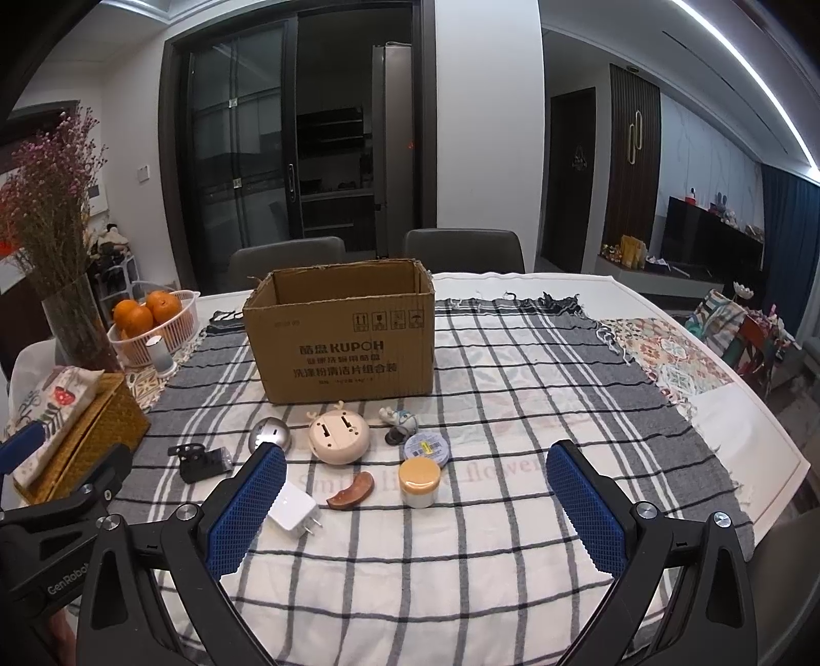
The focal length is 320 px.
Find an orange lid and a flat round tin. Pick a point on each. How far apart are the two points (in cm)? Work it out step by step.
Orange lid: pixel (419, 481), depth ≈ 27.5 cm
Flat round tin: pixel (426, 447), depth ≈ 33.5 cm
Difference in the image plane ≈ 1.8 cm
Depth difference = 33.5 − 27.5 = 6.0 cm
Total distance = √(difference in the image plane² + depth difference²) = √(1.8² + 6.0²) = 6.3 cm
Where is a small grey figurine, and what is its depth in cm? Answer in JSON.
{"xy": [398, 421], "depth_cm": 36.7}
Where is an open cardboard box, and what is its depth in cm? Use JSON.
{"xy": [343, 348], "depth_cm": 37.3}
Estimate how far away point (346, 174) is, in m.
2.793
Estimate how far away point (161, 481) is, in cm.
28.2
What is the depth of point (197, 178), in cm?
130.6
